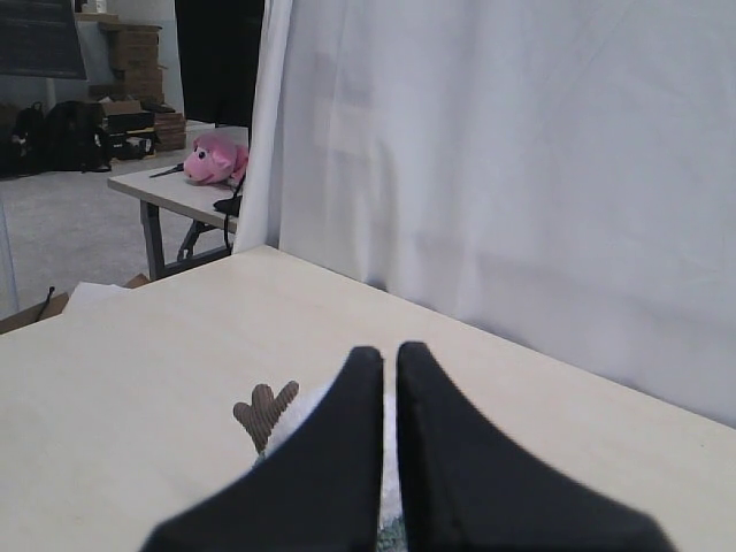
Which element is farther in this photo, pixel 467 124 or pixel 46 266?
pixel 46 266

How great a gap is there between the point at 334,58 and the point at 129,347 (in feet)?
1.623

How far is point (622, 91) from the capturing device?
660mm

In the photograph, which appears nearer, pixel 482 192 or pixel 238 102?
pixel 482 192

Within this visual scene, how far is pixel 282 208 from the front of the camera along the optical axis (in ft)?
3.284

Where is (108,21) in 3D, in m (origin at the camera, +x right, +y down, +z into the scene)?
(-1.554, -1.400, 3.447)

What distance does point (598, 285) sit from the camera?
2.413 ft

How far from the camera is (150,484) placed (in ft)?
1.747

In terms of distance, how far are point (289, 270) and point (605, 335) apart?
502mm

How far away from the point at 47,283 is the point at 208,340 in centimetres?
184.8

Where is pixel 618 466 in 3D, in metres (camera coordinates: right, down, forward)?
(0.266, 0.225, 0.605)

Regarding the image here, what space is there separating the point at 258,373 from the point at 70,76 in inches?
39.06

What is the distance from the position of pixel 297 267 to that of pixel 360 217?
0.162 meters

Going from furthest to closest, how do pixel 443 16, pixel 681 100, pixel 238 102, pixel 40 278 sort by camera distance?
pixel 40 278 > pixel 238 102 > pixel 443 16 > pixel 681 100

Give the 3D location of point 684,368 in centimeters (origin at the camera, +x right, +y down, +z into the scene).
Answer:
(39.2, 14.2, 70.6)

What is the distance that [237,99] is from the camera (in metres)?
1.165

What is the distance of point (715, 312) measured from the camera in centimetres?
66.7

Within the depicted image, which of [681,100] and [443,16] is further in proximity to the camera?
[443,16]

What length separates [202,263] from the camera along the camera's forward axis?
1.485 m

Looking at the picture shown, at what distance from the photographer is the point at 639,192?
2.221ft

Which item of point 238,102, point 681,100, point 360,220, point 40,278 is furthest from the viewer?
point 40,278

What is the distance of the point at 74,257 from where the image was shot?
2.504 metres

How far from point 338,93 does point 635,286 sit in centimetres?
49.1
